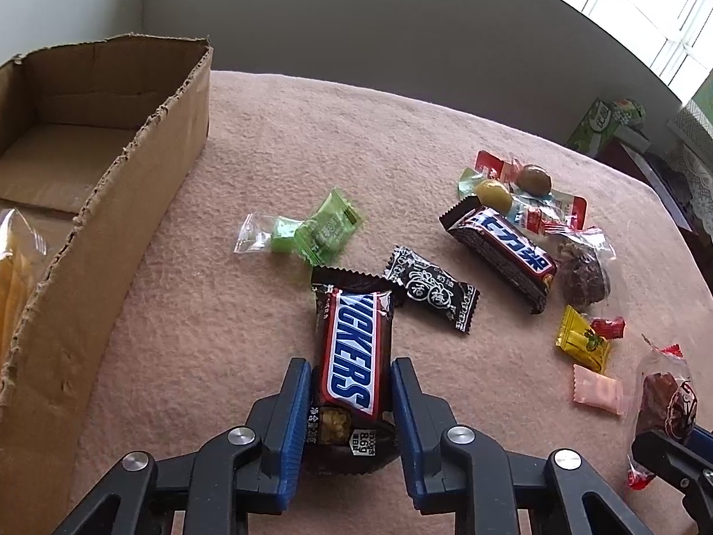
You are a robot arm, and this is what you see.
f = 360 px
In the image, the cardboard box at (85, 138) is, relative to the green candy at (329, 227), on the left.
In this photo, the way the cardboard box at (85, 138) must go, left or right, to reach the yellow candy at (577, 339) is right.
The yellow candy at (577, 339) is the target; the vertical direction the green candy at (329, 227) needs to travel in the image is down.
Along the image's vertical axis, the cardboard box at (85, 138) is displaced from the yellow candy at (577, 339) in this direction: up.
